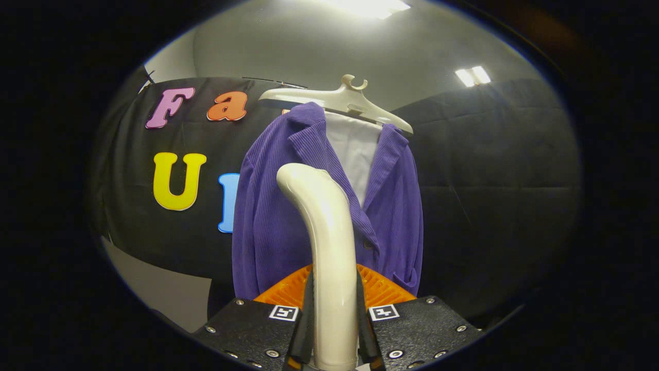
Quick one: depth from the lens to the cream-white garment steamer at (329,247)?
11.2 centimeters
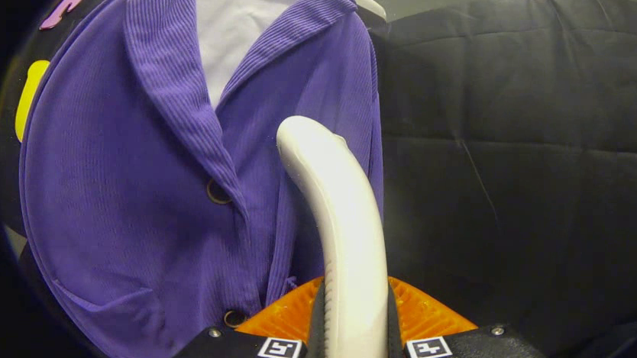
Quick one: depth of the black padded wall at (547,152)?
37.0 centimeters
